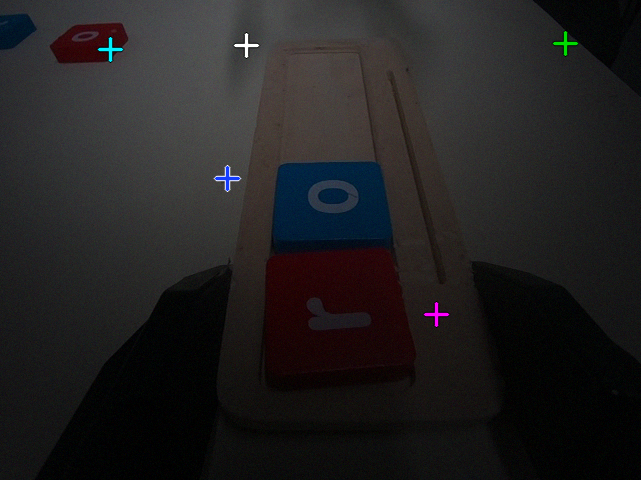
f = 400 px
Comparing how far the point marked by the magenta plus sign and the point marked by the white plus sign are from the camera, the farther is the point marked by the white plus sign.
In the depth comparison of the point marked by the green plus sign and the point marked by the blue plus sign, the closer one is the point marked by the blue plus sign.
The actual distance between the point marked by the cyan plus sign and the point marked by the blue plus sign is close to 13.5 centimetres.
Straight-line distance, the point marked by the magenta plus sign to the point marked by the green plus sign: 17.9 centimetres.
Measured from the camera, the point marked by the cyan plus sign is 20.7 centimetres away.
